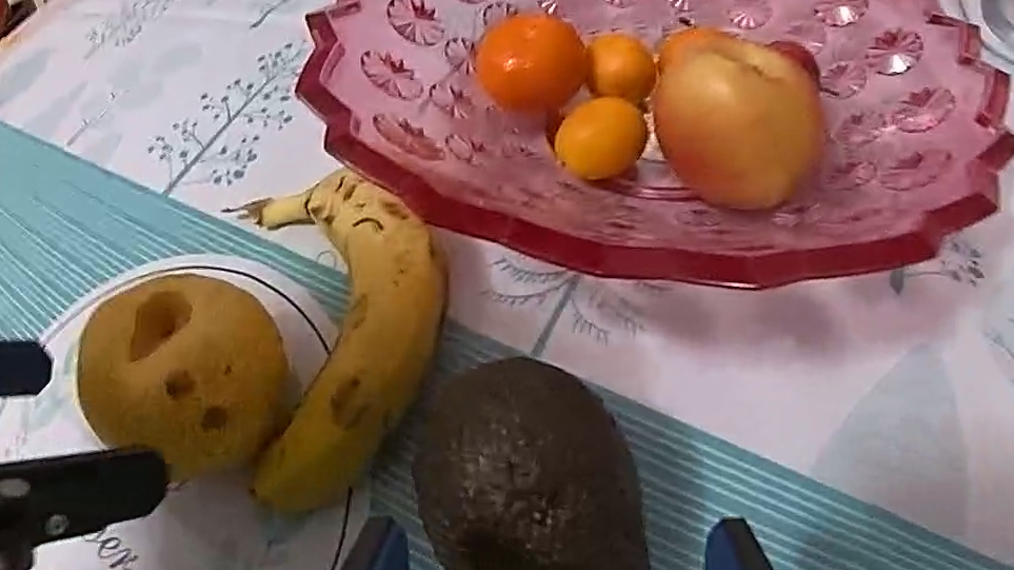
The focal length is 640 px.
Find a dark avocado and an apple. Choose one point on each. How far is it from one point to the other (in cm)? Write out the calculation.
Dark avocado: pixel (527, 482), depth ~ 14.3 cm
Apple: pixel (737, 111), depth ~ 19.2 cm
Difference across the image ~ 12.7 cm
Depth difference = 19.2 - 14.3 = 4.9 cm
Total distance = sqrt(difference across the image**2 + depth difference**2) = sqrt(12.7**2 + 4.9**2) = 13.6 cm
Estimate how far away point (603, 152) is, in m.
0.232
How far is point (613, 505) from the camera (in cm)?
14.6
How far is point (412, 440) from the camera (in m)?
0.204
